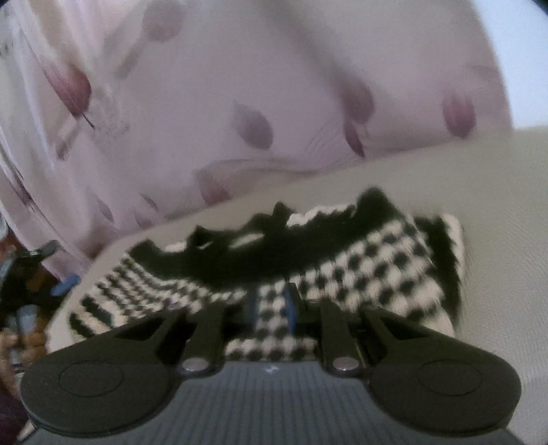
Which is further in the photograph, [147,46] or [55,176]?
[55,176]

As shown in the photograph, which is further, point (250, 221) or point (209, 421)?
point (250, 221)

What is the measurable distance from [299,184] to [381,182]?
0.434 ft

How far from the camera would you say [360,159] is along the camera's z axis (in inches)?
13.58

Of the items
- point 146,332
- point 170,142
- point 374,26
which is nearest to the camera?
point 146,332

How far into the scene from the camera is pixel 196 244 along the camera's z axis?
14.44 inches

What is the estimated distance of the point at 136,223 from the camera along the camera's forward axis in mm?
587

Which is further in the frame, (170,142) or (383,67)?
(170,142)

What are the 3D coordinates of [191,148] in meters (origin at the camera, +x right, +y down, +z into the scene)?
(-0.136, -0.137, 0.412)

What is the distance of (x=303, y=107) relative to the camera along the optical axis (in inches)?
12.83

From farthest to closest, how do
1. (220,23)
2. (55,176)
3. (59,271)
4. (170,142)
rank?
1. (59,271)
2. (55,176)
3. (170,142)
4. (220,23)

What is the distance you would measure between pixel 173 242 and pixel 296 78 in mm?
331

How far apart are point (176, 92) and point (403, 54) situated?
0.335 meters

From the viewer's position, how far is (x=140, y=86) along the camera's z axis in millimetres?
345

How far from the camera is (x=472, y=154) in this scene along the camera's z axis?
0.238 meters

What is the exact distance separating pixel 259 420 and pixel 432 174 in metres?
0.302

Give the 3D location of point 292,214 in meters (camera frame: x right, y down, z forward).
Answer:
(0.026, -0.015, 0.301)

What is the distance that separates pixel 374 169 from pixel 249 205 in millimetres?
194

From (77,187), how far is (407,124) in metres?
0.771

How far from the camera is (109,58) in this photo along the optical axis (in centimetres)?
30.5

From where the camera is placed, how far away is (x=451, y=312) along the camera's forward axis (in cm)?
12.8

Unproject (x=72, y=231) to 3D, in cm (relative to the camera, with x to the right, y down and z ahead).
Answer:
(-62.9, 1.4, 63.3)

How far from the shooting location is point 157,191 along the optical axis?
0.487 meters
